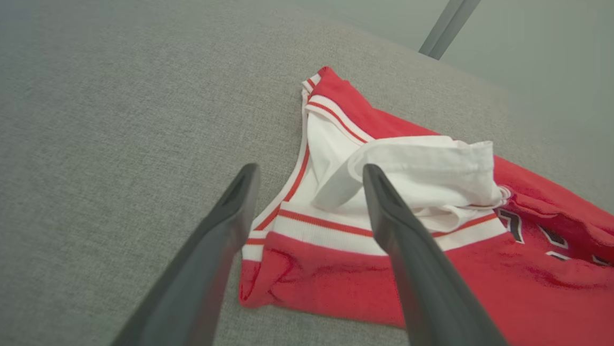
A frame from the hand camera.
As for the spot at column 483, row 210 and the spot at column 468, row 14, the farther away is the spot at column 468, row 14.
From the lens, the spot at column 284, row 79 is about twenty-four centimetres away.
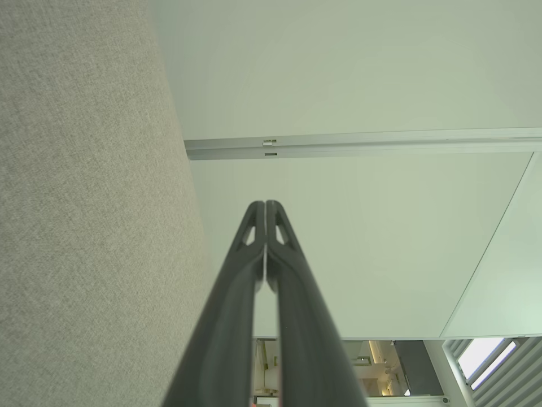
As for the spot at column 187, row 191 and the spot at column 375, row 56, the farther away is the spot at column 375, row 56.
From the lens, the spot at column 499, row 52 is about fifty-eight centimetres away.
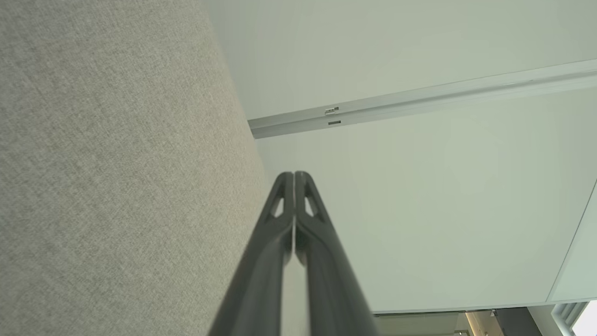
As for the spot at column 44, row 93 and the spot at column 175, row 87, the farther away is the spot at column 175, row 87.
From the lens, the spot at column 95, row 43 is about seventeen centimetres away.
